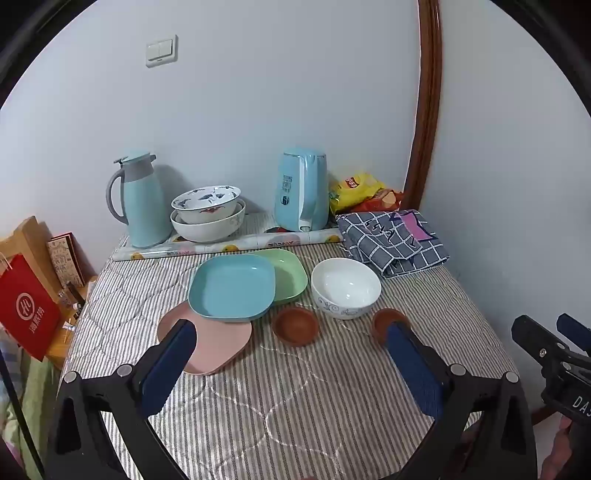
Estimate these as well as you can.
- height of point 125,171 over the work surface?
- About 8.3 in
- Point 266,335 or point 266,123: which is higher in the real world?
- Point 266,123
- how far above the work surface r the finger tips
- About 8.4 in
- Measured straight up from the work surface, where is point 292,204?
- About 3.3 in
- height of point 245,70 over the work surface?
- About 16.9 in
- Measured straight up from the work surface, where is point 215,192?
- About 3.2 in
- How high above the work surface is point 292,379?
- About 0.0 in
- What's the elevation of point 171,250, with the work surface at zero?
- About 0.7 in
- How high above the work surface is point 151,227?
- About 2.2 in
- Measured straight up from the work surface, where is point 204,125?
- About 10.8 in
